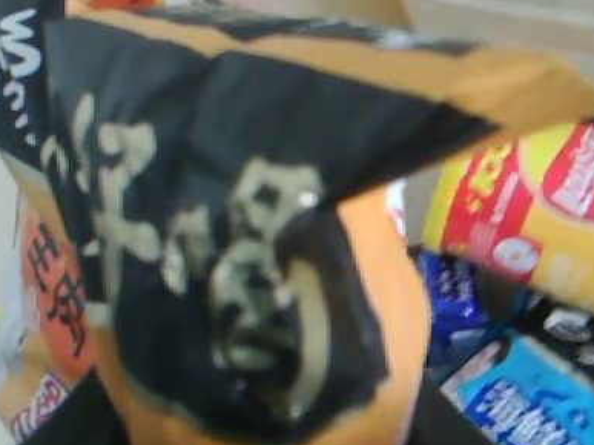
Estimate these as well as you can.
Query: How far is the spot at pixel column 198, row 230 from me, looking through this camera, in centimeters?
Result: 7
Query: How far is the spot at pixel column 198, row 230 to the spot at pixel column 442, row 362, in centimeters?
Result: 29
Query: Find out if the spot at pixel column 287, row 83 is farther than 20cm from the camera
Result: nope
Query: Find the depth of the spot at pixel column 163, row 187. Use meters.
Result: 0.07
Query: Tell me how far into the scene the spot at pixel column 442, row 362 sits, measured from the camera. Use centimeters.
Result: 34
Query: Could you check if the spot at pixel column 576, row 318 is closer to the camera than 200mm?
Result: nope
